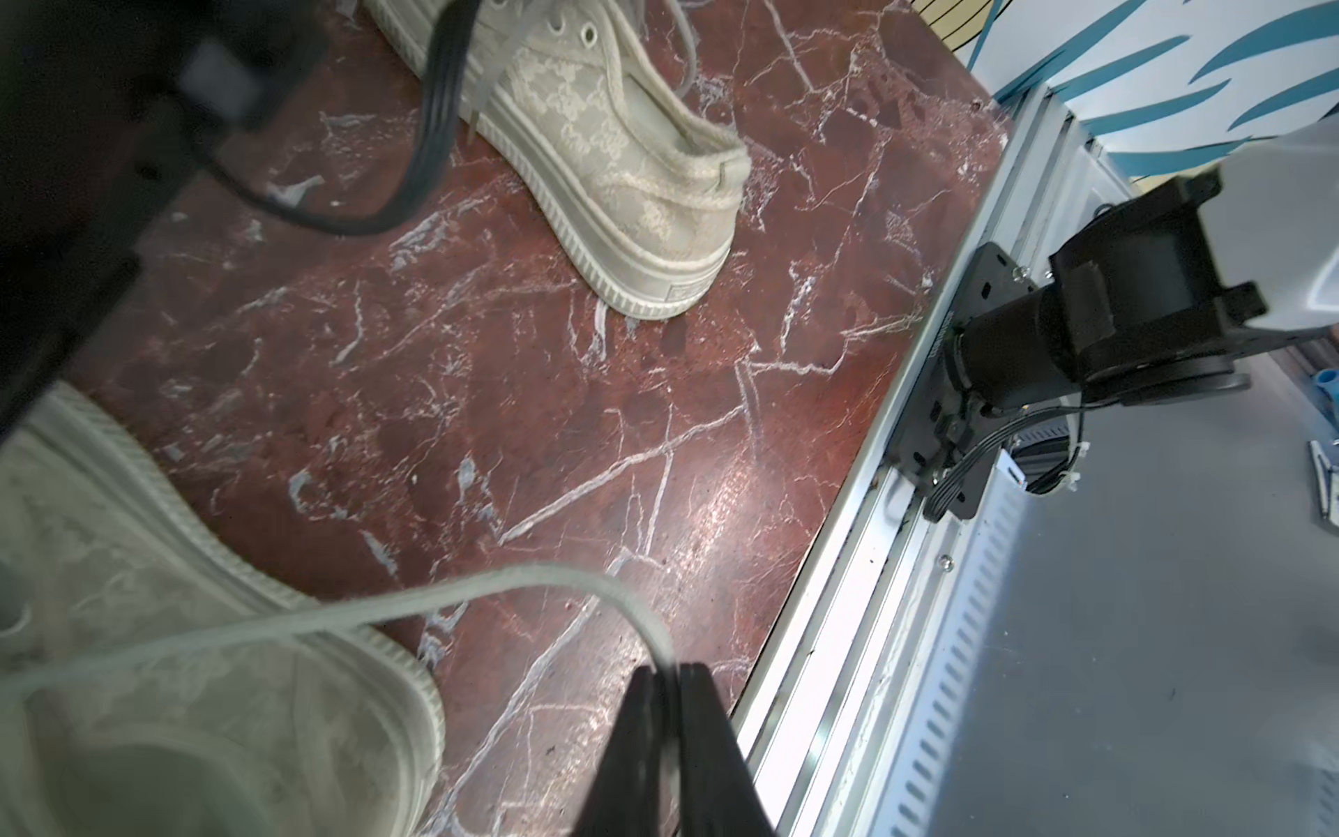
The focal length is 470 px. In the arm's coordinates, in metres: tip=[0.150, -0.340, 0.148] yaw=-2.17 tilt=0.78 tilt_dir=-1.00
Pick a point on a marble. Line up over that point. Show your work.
Marble: at (402, 411)
Where the gripper would land: (668, 682)
Error right in the picture ≈ -0.075 m
Error up in the picture ≈ 0.080 m
Picture right, in the arm's axes = (cos(yaw), sin(yaw)) = (cos(-2.17), sin(-2.17)) = (-0.564, -0.826)
Picture up, in the arm's axes = (-sin(yaw), cos(yaw)) = (0.826, -0.564)
Move = error right · picture right + error up · picture up = -0.075 · (-0.564, -0.826) + 0.080 · (0.826, -0.564) = (0.108, 0.017) m
Goal = tip + move = (0.150, -0.340) + (0.108, 0.017) = (0.258, -0.323) m
Distance to move = √(0.108² + 0.017²) = 0.109 m
Lined up already (within 0.02 m)? 0.109 ≥ 0.02, so no
